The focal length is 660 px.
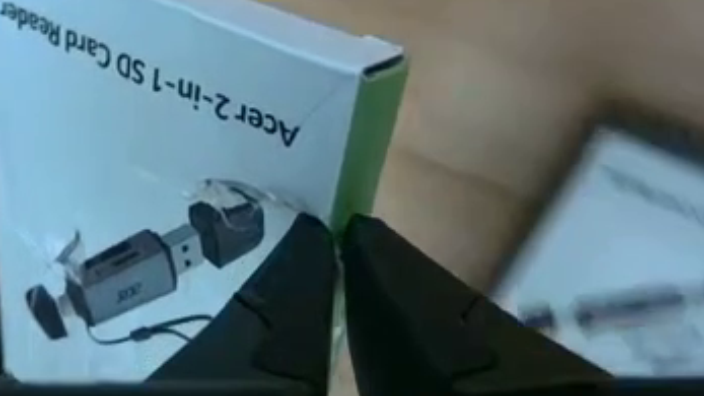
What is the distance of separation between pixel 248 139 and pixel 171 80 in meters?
0.016

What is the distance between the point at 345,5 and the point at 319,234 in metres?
0.152

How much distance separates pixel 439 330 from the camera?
7.1 centimetres

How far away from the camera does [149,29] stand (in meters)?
0.100

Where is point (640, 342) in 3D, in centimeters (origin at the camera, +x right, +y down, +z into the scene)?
(10.8, 5.4, 26.7)

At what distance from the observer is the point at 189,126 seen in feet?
0.341

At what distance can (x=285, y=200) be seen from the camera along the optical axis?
0.338ft

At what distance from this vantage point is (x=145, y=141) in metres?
0.109

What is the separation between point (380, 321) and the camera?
8.4 centimetres

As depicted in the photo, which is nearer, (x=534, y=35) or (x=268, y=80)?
(x=268, y=80)

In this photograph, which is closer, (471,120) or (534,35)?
(534,35)

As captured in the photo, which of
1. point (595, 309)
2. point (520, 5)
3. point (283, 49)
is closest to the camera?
point (283, 49)

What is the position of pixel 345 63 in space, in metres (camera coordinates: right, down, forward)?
(-0.001, -0.019, 0.091)

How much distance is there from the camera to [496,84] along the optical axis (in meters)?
0.233

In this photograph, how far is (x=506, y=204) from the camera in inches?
10.14

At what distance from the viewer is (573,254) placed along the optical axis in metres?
0.256

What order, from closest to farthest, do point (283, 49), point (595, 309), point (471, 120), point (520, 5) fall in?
1. point (283, 49)
2. point (520, 5)
3. point (471, 120)
4. point (595, 309)

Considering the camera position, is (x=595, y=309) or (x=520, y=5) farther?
(x=595, y=309)

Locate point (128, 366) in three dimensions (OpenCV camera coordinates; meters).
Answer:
(-0.046, 0.035, 0.136)

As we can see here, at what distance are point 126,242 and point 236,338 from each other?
0.210 ft

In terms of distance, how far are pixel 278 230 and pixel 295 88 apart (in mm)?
25

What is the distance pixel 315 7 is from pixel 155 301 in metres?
0.140

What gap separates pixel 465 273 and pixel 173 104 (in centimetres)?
19.7
